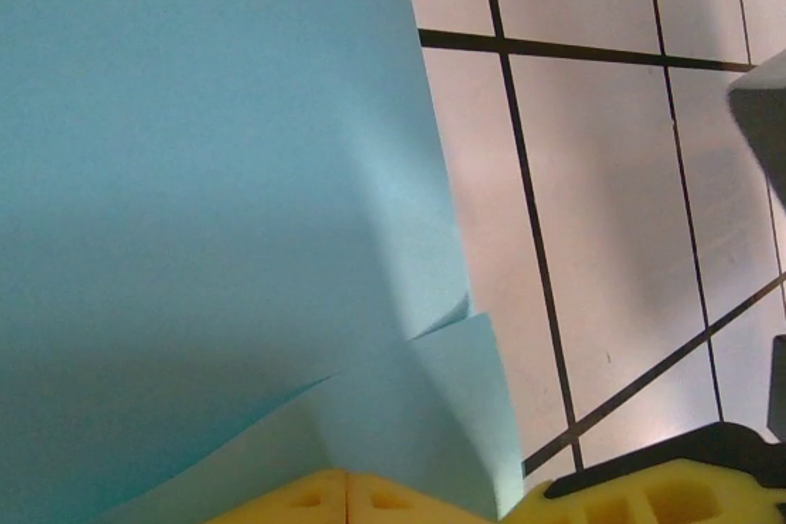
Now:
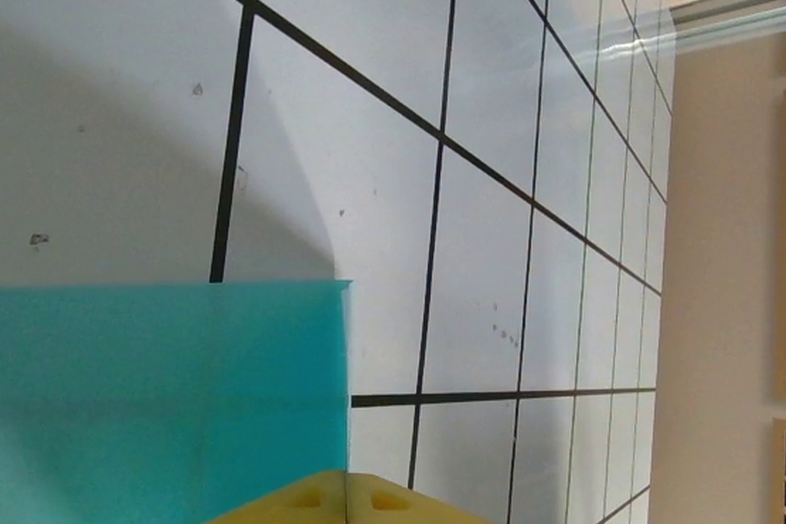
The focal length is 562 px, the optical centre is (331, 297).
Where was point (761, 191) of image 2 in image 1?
out of view
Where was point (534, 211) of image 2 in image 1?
out of view
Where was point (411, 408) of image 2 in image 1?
[493, 58]
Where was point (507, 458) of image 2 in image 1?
[670, 148]
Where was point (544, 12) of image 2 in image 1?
out of view
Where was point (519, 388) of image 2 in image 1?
[663, 52]
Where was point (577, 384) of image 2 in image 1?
[751, 57]
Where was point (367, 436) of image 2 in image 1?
[429, 92]
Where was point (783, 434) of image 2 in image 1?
out of view
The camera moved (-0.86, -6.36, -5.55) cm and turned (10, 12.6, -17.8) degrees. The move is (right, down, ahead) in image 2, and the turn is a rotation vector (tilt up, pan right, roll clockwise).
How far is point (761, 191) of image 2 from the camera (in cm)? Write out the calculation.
Match in image 1: out of view, so can't triangulate
Depth by eye ≈ 59.8 cm
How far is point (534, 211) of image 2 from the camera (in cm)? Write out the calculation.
Match in image 1: out of view, so can't triangulate
Depth by eye ≈ 29.3 cm
